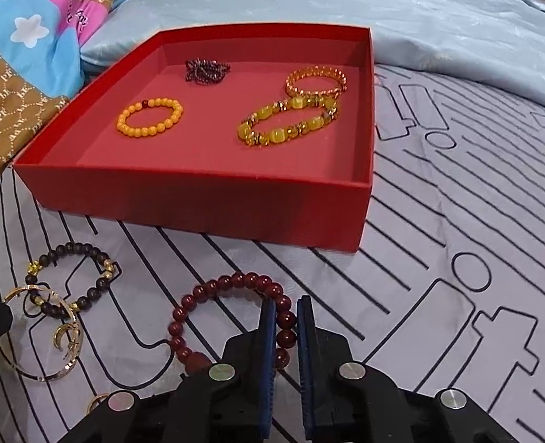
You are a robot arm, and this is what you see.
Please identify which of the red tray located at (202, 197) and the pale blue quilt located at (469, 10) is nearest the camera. The red tray.
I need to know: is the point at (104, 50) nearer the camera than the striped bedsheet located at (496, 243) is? No.
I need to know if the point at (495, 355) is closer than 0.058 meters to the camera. No.
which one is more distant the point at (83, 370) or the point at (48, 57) The point at (48, 57).
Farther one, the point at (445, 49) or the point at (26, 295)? The point at (445, 49).
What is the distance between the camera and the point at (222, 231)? 0.18 meters.
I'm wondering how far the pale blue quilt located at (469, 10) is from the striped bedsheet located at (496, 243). 0.52 meters.
